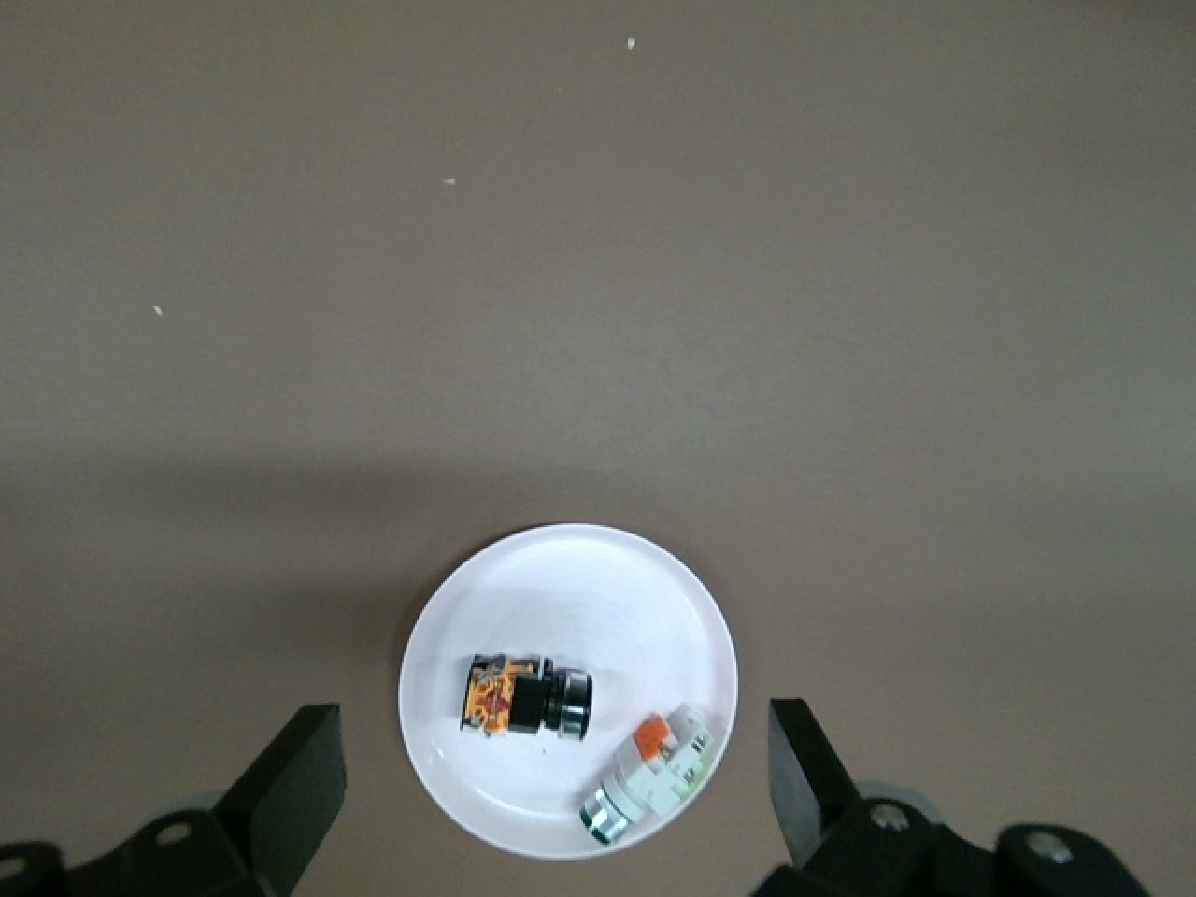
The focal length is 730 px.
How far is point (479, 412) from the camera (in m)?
0.399
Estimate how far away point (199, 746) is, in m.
0.386
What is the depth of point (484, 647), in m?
0.400
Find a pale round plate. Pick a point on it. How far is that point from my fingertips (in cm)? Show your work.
Where the fingertips would meet: at (554, 714), depth ≈ 16.4 cm
Pale round plate: at (595, 598), depth ≈ 40.6 cm
Forward = object depth − fingertip depth = 40.6 − 16.4 = 24.2 cm
Right of the fingertips ≈ 0.7 cm
Down from the fingertips ≈ 2.3 cm
Total distance = √(forward² + right² + down²) = √(24.2² + 0.7² + 2.3²) = 24.3 cm
